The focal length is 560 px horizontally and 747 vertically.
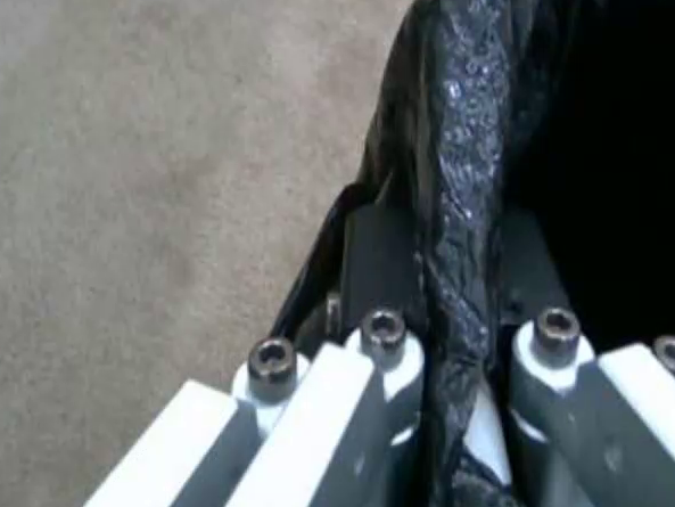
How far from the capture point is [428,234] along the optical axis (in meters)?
0.094

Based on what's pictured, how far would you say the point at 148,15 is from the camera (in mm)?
610

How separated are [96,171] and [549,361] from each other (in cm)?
48.9

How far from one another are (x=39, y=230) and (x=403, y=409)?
452 mm

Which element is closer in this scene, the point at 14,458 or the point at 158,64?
the point at 14,458

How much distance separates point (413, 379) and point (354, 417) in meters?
0.014

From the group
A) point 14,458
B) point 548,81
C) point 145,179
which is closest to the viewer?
point 548,81

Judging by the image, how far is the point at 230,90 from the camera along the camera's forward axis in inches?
23.41

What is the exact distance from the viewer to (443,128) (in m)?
0.096

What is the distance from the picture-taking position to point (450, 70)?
99mm

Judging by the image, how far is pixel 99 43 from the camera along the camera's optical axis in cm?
57.3

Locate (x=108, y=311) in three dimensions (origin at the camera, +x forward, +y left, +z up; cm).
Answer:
(45.1, 17.5, -3.3)

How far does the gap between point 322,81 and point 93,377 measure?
0.344 metres

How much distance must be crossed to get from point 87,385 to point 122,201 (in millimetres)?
130

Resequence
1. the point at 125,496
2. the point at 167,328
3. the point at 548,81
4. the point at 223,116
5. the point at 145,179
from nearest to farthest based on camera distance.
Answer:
the point at 125,496
the point at 548,81
the point at 167,328
the point at 145,179
the point at 223,116

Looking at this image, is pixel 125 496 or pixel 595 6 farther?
pixel 595 6

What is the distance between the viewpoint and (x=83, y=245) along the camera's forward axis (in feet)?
1.543

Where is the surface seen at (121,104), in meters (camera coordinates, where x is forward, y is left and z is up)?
(0.545, 0.205, 0.108)

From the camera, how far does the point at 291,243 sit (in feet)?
1.731

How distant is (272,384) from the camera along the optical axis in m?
0.088

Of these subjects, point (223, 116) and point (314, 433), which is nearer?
point (314, 433)

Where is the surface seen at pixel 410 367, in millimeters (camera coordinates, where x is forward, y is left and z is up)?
(88, -12, -13)
